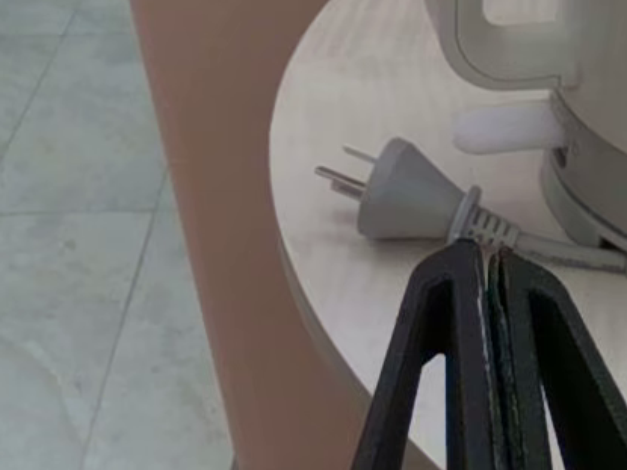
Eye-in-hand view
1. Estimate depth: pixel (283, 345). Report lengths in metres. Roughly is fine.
0.99 metres
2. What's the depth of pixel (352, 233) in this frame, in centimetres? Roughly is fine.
36 centimetres
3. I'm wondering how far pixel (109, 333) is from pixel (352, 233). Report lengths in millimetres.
1093 millimetres
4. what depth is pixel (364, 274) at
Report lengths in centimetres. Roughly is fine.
34 centimetres
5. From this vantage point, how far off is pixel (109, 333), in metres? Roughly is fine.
1.40 metres
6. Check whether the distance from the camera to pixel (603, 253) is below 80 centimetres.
yes
